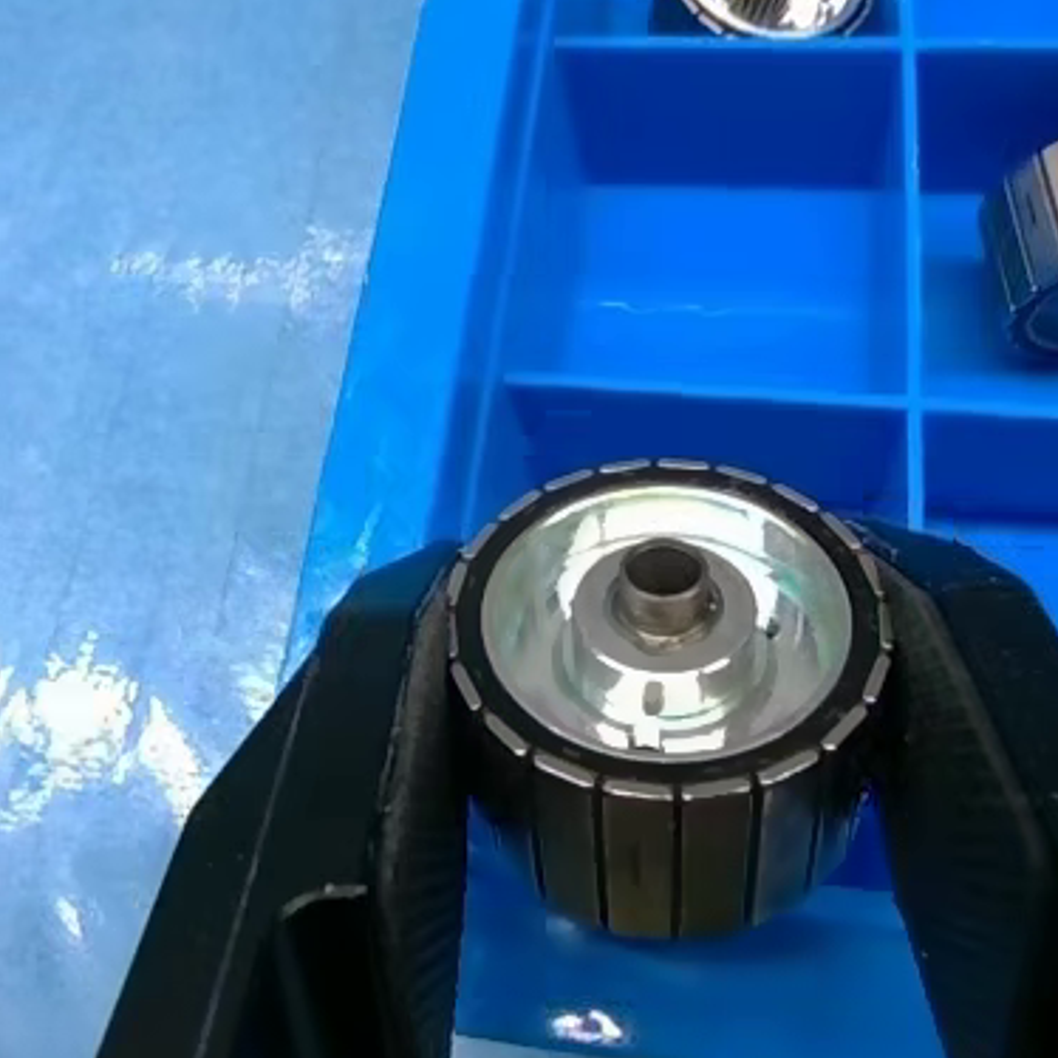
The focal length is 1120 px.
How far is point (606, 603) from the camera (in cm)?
9.1
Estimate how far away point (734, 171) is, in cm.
18.1
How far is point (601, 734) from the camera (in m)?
0.09
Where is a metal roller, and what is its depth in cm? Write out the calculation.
Position in the image: (669, 623)
Endpoints: (661, 461), (684, 936)
Apparent size = √((684 - 661)² + (936 - 461)²) = 476 px
Real size ≈ 4.0 cm
Distance from the camera = focal length × real size / apparent size = 1120 × 4.0 / 476 = 9.4 cm
